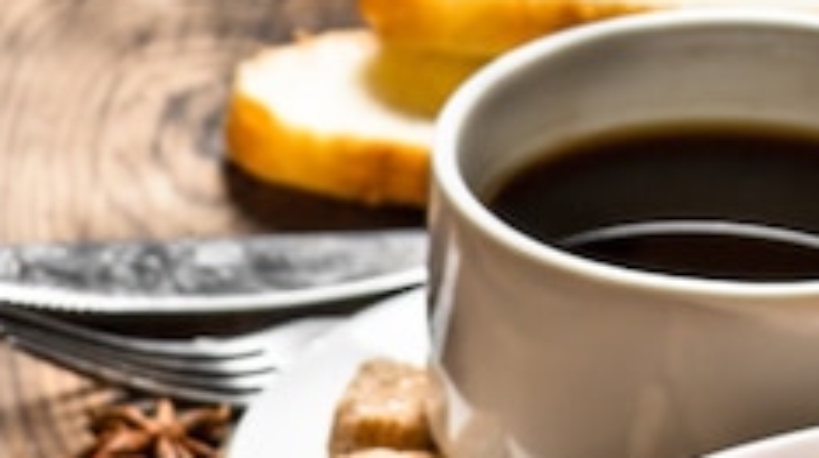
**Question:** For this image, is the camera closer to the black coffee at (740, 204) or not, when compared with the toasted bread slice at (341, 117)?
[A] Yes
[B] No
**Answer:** A

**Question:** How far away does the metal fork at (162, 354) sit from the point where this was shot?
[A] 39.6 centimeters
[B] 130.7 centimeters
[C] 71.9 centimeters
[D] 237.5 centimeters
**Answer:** C

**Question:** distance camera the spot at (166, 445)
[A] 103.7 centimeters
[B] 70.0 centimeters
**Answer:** B

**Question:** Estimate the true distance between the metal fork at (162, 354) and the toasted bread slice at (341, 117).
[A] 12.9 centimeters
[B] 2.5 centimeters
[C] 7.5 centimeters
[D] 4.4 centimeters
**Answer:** C

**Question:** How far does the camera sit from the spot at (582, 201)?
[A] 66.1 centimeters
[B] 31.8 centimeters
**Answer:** A

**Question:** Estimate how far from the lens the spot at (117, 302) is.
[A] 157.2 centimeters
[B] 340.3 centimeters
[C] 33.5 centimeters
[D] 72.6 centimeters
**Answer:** D

